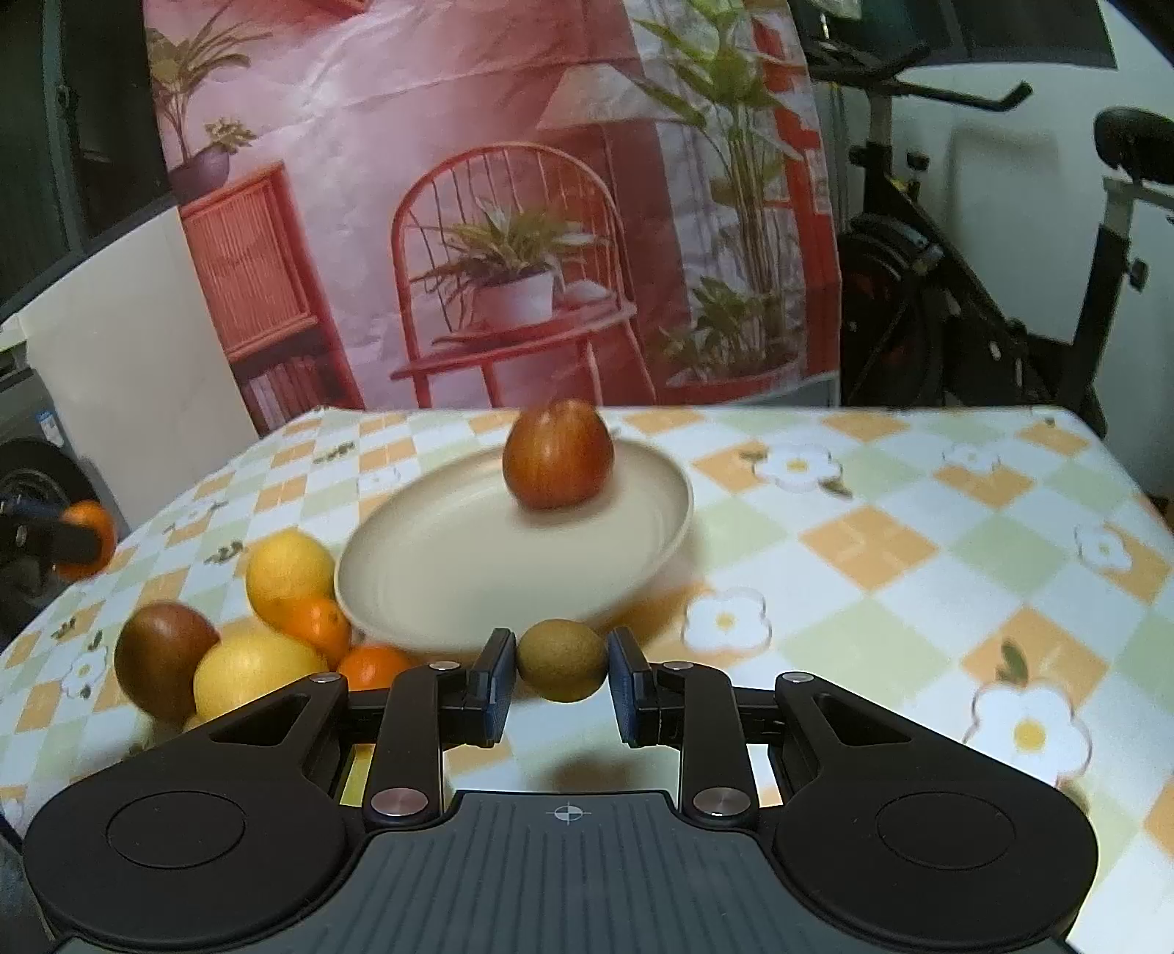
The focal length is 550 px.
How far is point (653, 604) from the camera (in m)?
0.25
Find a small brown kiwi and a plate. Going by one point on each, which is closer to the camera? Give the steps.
Small brown kiwi: at (563, 660), depth ≈ 12.9 cm
Plate: at (412, 587), depth ≈ 29.4 cm
Comparison: 12.9 < 29.4
Closer: small brown kiwi
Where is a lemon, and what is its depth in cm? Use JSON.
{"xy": [288, 567], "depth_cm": 25.7}
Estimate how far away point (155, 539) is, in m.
0.45
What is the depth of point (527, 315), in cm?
92.7
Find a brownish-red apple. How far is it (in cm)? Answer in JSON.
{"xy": [163, 652], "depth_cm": 21.1}
